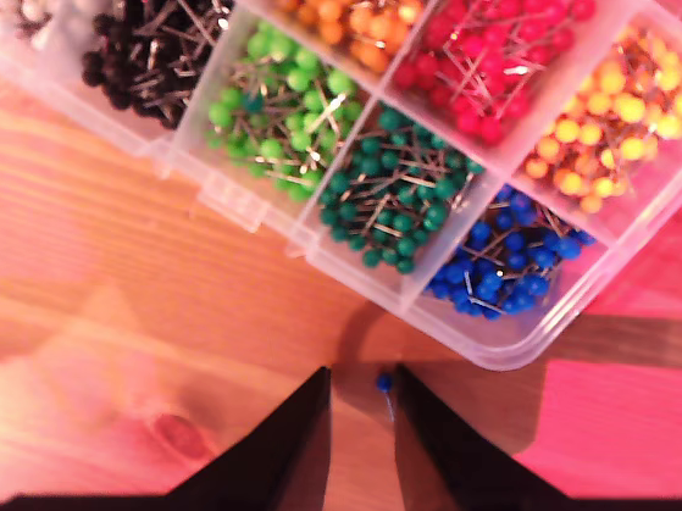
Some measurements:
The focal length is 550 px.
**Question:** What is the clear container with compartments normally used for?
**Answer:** It's used to store small items sorted into separate sections.

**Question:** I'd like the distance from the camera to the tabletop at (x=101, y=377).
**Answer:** 14.2 cm

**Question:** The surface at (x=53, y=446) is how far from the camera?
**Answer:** 15.4 cm

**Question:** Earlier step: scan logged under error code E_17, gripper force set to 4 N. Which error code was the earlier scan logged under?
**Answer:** E_17

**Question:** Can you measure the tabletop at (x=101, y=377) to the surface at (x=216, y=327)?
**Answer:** 3.6 cm

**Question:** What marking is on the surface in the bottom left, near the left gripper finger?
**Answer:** a dark reddish wood knot

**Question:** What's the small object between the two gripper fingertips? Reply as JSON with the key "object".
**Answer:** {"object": "blue ball-head pin"}

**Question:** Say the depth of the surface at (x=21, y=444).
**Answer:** 15.5 cm

